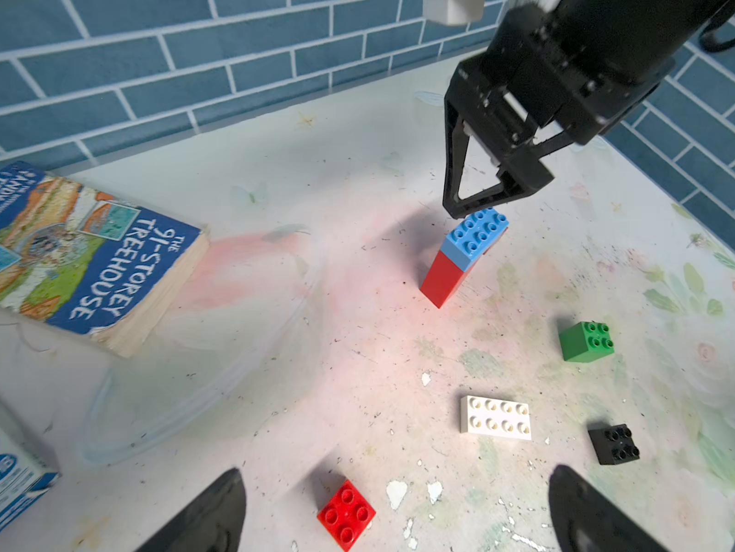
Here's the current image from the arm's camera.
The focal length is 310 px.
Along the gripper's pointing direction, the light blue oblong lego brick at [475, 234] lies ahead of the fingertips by 21.3 centimetres.
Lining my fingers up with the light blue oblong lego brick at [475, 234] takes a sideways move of 7.2 centimetres right.
